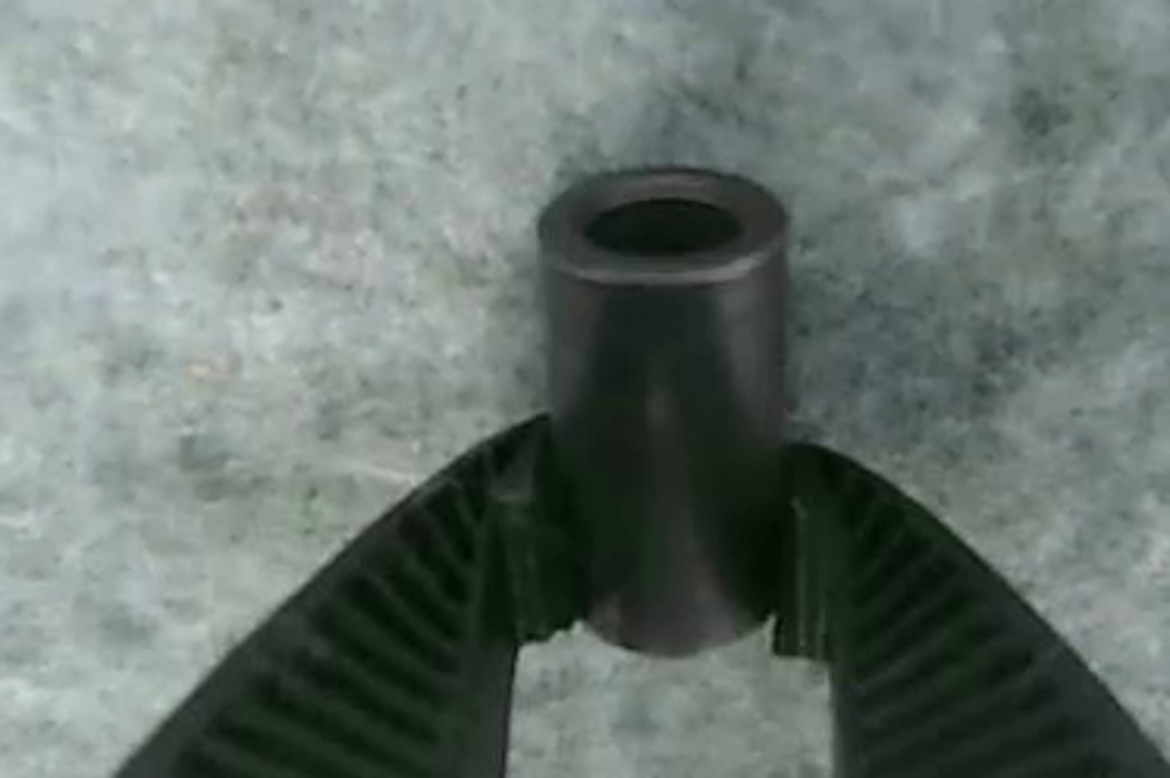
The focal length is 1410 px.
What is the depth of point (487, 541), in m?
0.10
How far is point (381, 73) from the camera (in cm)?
11.6
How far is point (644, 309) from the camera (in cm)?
10.1
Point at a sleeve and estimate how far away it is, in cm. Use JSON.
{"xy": [660, 356], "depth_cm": 10.3}
